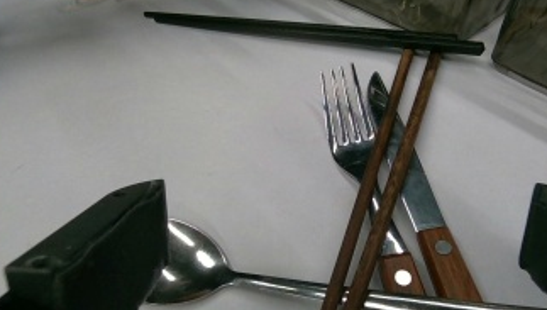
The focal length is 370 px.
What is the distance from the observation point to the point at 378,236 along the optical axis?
0.14 meters

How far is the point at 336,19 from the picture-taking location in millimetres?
261

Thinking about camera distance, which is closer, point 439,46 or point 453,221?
point 453,221

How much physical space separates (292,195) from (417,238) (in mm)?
59

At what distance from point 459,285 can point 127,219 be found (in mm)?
111

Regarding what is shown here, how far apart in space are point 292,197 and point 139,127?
107mm

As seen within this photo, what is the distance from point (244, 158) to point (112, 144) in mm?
81

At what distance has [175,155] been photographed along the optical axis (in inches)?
8.00

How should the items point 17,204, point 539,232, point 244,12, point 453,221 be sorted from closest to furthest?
point 539,232 < point 453,221 < point 17,204 < point 244,12

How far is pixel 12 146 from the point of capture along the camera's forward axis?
233 millimetres

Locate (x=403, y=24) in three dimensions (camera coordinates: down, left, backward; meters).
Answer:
(-0.085, -0.085, -0.235)

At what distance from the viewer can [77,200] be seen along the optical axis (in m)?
0.19

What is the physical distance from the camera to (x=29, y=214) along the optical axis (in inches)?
7.66

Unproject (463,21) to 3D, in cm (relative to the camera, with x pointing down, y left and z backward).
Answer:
(-7.7, -11.0, -20.5)

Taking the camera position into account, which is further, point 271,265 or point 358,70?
point 358,70

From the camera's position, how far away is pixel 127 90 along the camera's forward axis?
0.818ft

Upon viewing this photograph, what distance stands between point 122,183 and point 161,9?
0.594 ft

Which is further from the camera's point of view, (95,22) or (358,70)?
(95,22)

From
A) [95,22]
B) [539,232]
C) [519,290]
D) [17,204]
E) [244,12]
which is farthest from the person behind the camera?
[95,22]

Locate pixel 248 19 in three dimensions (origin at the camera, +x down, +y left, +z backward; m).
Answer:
(-0.097, 0.017, -0.269)

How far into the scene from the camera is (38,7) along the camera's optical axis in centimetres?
35.7

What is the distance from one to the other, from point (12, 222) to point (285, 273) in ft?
0.47

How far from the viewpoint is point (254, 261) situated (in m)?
0.15
